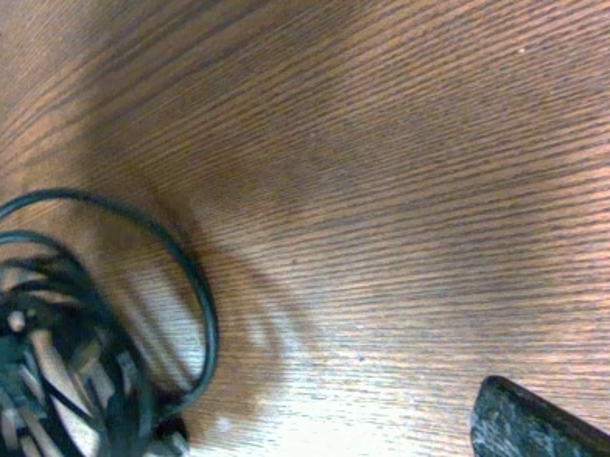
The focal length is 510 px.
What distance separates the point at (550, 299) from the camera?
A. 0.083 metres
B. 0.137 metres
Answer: B
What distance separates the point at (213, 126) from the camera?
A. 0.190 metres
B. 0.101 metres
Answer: A
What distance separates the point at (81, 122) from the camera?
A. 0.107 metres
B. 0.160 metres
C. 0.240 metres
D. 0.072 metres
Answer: C
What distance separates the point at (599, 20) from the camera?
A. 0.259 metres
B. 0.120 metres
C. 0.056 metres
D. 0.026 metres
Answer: B
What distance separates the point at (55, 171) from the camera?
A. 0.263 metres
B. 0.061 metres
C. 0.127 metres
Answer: A
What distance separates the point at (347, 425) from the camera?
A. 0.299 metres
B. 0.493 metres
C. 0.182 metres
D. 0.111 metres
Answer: C
